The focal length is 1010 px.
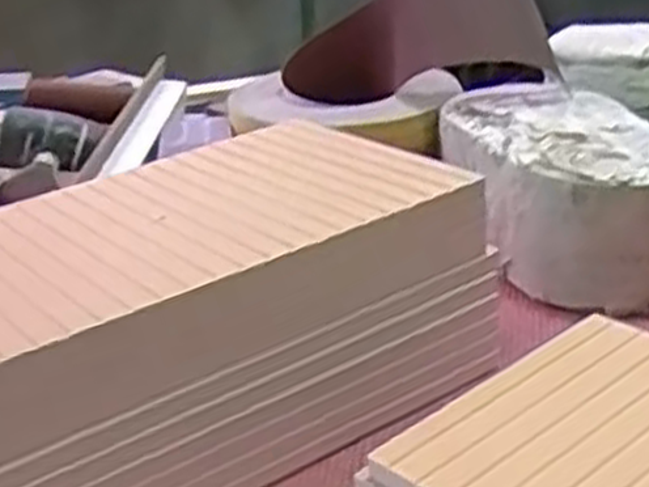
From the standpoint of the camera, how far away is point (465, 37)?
112.8 cm

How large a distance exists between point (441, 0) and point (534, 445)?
61.7 centimetres

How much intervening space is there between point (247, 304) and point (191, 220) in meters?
0.10

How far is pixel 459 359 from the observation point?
75.1 cm

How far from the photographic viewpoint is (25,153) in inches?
39.48

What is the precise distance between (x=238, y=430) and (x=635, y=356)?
0.25 meters

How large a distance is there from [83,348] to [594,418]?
29.2cm

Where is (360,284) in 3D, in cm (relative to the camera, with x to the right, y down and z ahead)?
(2.3, 2.7, 67.3)

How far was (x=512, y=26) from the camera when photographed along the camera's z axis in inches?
44.46

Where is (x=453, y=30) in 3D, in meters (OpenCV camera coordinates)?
(0.139, -0.231, 1.114)

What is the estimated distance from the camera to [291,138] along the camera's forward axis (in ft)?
2.57

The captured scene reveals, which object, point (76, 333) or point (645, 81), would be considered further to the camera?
point (645, 81)

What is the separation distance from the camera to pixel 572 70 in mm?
1963

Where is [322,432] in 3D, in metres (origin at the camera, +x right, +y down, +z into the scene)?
(-0.002, 0.127, 0.686)

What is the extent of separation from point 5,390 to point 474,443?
0.26 metres

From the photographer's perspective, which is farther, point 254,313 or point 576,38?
point 576,38

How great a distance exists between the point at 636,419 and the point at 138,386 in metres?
0.28

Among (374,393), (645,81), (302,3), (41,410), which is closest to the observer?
(41,410)

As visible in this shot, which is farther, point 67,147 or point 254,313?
point 67,147

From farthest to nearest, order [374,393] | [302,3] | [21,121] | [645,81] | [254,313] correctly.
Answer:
[302,3], [645,81], [21,121], [374,393], [254,313]

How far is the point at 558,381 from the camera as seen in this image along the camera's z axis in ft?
2.06

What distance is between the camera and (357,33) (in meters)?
1.07

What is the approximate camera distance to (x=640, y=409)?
0.60 m
